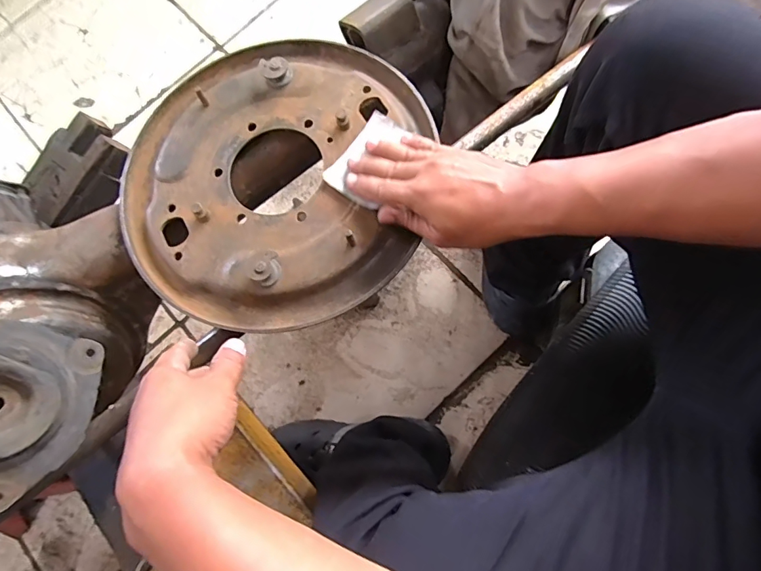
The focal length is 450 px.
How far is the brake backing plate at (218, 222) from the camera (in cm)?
43.0
